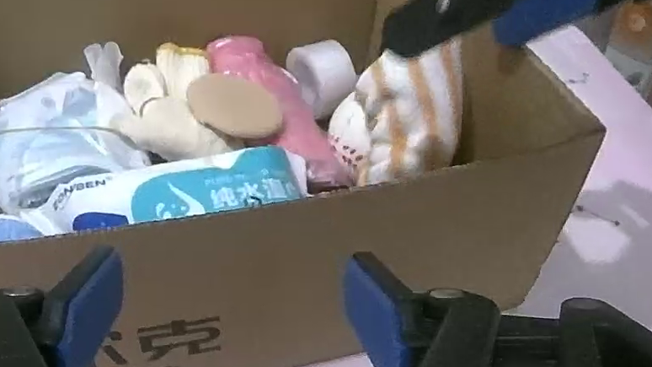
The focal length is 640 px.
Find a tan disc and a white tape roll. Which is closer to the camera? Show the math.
Tan disc: pixel (239, 109), depth ~ 32.3 cm
White tape roll: pixel (323, 71), depth ~ 37.0 cm
Depths: 32.3 < 37.0
Closer: tan disc
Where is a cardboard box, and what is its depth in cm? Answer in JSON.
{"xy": [225, 295], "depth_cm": 21.0}
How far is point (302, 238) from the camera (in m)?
0.20
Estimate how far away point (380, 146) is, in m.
0.30
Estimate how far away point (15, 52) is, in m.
0.36
